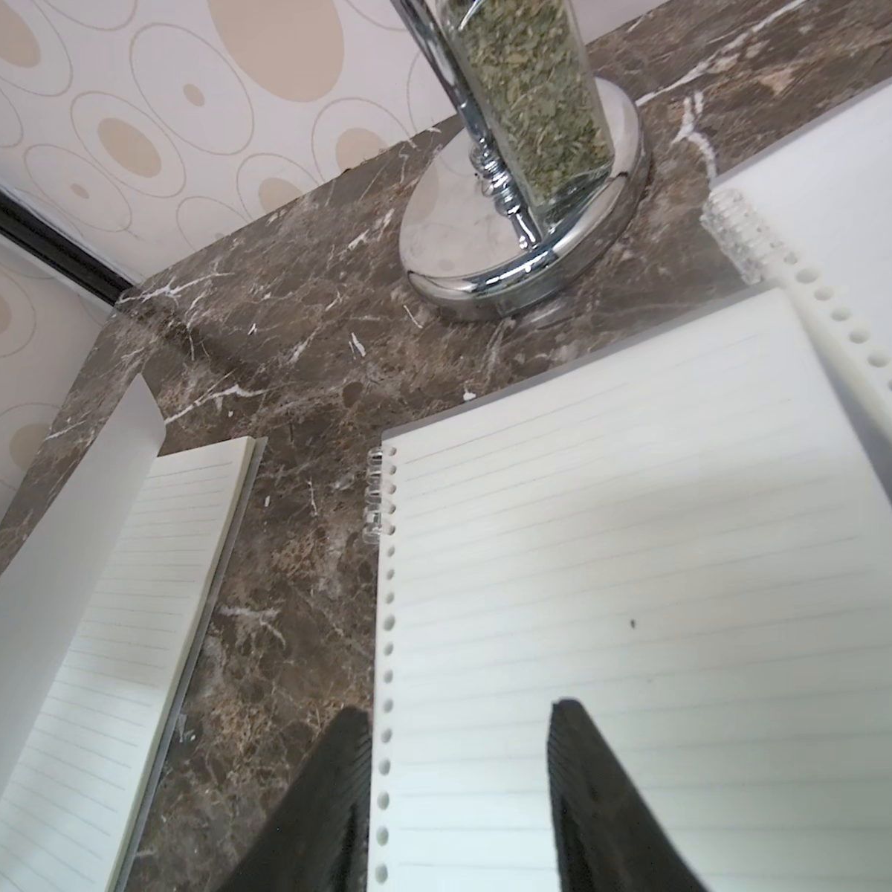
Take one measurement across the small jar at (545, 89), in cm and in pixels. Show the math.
Real size ≈ 4.3 cm
Opposite edges: (485, 118), (589, 69)
Apparent size = sqrt((589 - 485)^2 + (118 - 69)^2) = 115 px
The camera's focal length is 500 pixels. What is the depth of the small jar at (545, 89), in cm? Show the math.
Distance from the camera = focal length * real size / apparent size = 500 * 4.3 / 115 = 18.7 cm
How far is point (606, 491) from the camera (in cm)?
18.2
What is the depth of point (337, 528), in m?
0.255
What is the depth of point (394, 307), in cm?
31.1
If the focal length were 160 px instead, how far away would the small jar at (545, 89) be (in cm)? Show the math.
Distance from the camera = focal length * real size / apparent size = 160 * 4.3 / 115 = 6.0 cm
